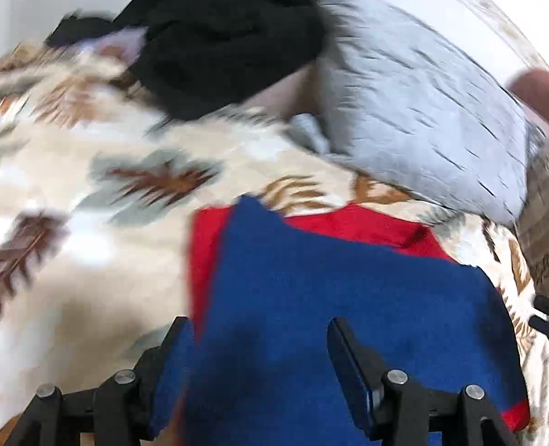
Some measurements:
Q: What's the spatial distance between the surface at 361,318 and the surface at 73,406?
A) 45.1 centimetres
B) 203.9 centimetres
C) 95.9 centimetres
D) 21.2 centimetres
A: D) 21.2 centimetres
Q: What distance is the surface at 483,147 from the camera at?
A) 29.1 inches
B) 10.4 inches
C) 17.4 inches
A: C) 17.4 inches
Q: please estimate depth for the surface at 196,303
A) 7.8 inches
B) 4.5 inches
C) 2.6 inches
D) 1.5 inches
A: A) 7.8 inches
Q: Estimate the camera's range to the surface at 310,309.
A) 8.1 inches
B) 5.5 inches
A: A) 8.1 inches
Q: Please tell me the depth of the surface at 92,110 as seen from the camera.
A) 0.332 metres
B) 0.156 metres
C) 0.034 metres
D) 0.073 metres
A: A) 0.332 metres
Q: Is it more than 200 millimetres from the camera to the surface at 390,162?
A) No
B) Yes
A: B) Yes
